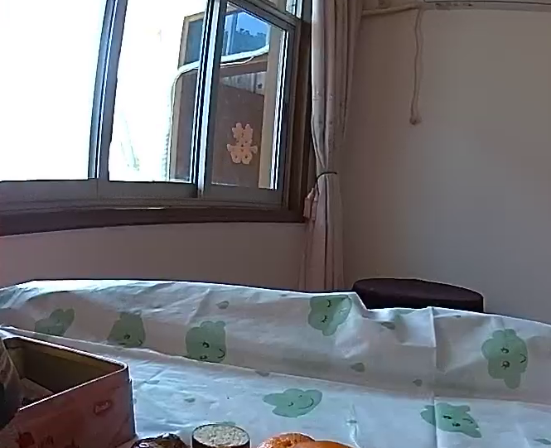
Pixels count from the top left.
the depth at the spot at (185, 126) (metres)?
2.061 m
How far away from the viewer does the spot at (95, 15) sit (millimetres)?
1620 mm
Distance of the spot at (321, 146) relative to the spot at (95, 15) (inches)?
50.3 in
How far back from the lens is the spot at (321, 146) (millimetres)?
2501 mm
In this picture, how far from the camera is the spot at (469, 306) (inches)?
78.3 in
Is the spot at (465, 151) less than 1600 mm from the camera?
no
